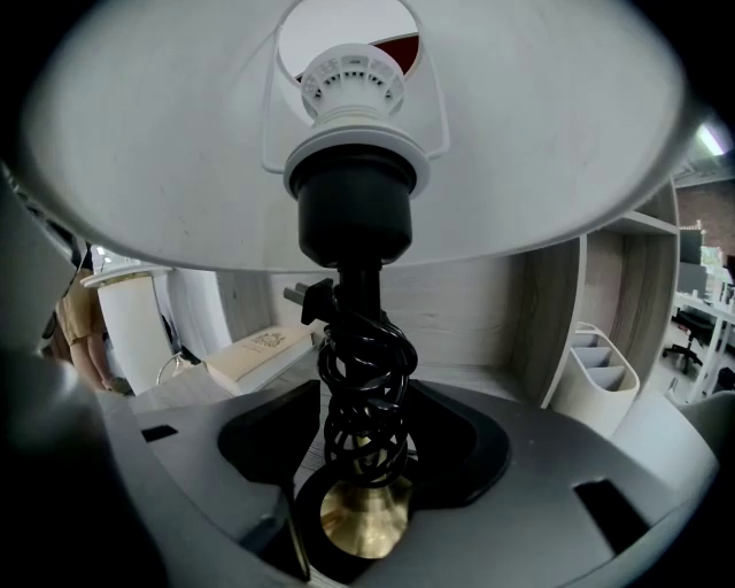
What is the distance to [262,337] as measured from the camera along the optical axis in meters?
0.392

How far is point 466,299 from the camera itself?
28.1 cm

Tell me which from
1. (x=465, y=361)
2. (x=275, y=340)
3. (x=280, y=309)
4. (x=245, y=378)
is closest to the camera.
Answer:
(x=245, y=378)

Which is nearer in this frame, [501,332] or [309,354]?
[501,332]

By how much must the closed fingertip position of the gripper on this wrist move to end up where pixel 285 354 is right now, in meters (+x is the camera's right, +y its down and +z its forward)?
(-0.165, 0.075, 0.227)

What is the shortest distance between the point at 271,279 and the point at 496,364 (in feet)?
1.865

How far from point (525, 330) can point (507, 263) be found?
0.119 metres

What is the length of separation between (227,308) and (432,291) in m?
0.466

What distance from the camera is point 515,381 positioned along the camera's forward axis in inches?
9.01

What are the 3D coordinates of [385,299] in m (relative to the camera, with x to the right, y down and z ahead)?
(0.034, 0.011, 0.336)

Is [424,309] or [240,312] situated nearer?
[424,309]

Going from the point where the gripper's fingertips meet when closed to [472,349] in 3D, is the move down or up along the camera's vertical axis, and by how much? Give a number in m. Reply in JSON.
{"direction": "down", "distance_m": 0.054}

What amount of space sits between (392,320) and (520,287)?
0.804 ft

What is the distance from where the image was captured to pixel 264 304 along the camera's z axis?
459 millimetres

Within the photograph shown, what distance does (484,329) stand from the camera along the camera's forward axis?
27.9cm

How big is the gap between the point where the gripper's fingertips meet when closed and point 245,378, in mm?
262

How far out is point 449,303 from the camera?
0.964 ft

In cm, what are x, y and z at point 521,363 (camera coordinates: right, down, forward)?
(26.8, 12.2, 23.0)

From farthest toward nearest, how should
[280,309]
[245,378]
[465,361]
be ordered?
[280,309]
[465,361]
[245,378]

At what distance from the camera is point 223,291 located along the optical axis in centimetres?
34.8

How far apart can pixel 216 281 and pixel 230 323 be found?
10.7cm

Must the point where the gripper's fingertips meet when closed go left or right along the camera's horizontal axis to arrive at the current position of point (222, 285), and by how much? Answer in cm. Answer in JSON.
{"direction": "left", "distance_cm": 34.1}

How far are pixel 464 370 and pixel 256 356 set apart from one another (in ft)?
1.338

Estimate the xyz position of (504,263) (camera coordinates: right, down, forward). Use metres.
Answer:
(0.230, -0.050, 0.245)

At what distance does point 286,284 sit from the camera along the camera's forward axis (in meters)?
0.422

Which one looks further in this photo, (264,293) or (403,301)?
(264,293)

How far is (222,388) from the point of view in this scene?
10.16 inches
